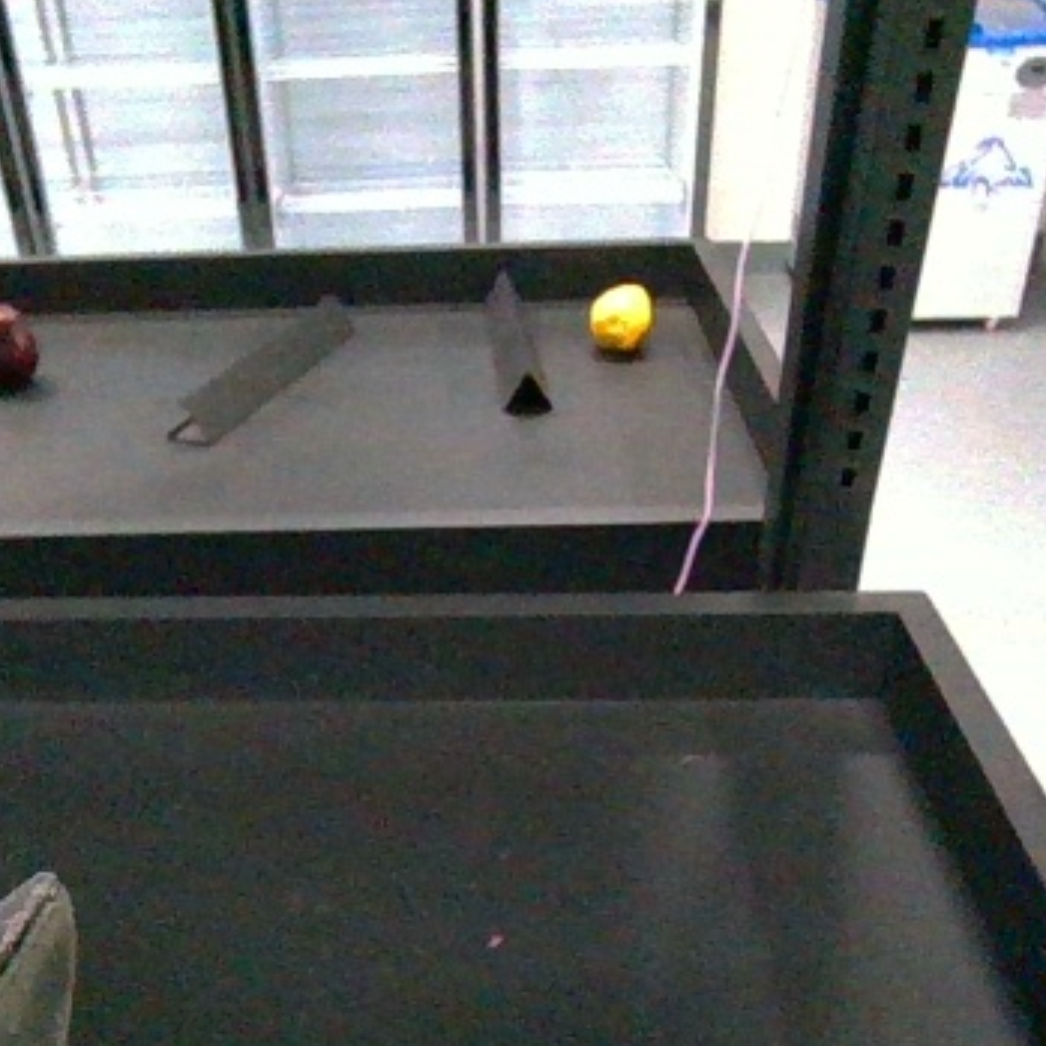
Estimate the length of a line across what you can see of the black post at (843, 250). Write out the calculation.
Actual size ≈ 7.0 cm
Opposite edges: (799, 245), (921, 261)
Size in pixels = √((921 - 799)² + (261 - 245)²) = 123 px
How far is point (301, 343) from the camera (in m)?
1.35
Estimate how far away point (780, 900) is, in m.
0.66
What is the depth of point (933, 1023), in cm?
58.4
